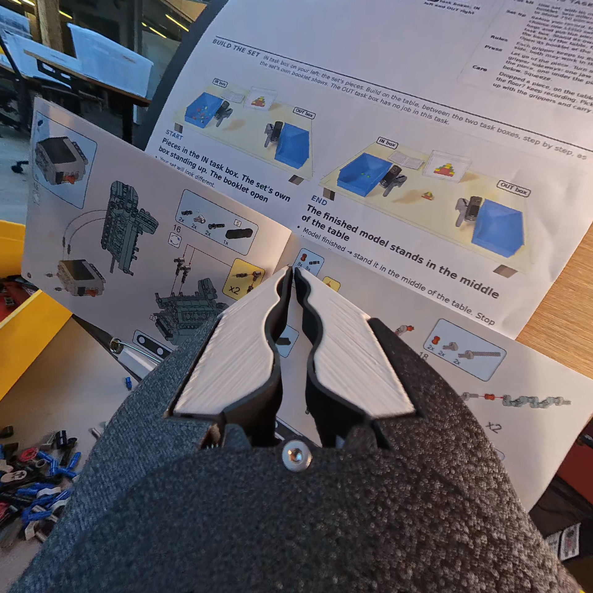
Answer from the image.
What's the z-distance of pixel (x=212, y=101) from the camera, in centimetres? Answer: 18.4 cm
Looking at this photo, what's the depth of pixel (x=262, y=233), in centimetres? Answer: 14.7 cm
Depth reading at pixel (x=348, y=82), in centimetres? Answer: 16.4 cm
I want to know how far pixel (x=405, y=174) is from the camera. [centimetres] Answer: 14.8 cm
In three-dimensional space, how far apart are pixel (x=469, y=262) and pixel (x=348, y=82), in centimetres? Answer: 13.9 cm
